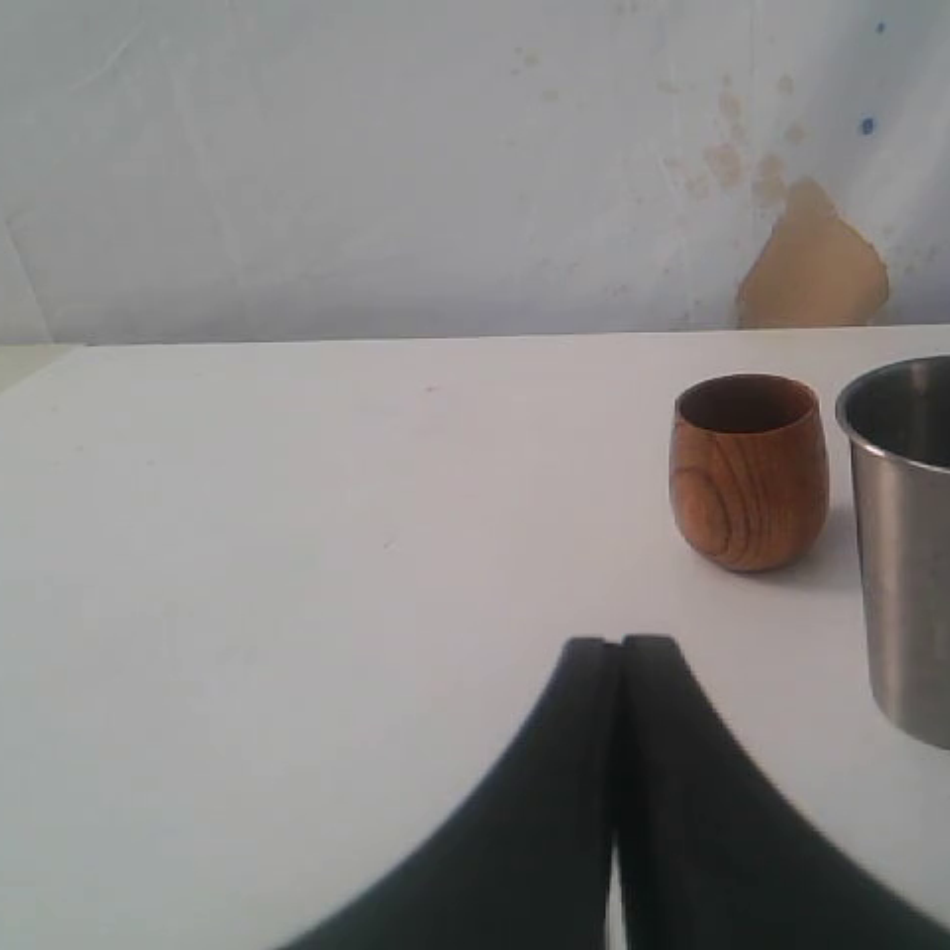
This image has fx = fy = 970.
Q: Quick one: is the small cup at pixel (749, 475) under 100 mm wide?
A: yes
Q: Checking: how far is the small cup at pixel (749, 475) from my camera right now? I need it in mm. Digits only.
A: 403
